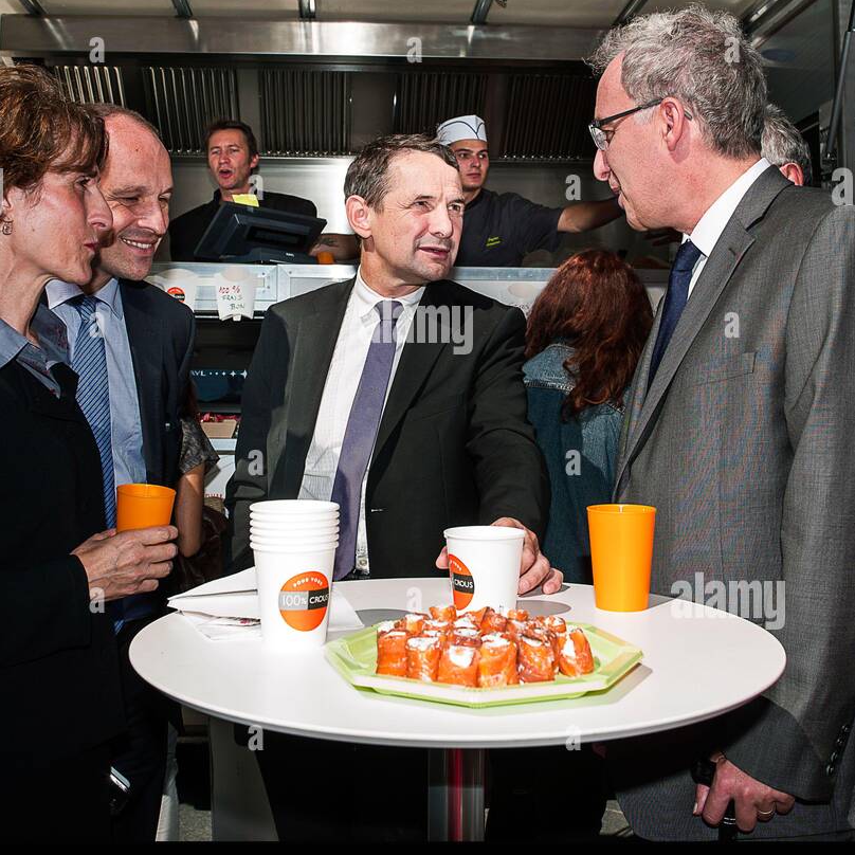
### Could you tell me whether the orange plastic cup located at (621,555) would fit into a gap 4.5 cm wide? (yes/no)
No

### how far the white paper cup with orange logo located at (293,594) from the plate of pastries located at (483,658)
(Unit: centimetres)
22 cm

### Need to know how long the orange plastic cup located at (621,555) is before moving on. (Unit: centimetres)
12 cm

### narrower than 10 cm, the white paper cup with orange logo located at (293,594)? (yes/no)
Yes

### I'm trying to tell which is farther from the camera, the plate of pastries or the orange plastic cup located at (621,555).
The orange plastic cup

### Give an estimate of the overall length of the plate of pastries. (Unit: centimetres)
27 cm

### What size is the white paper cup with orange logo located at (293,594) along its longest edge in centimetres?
11 cm

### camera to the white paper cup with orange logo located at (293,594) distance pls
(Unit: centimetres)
130 cm

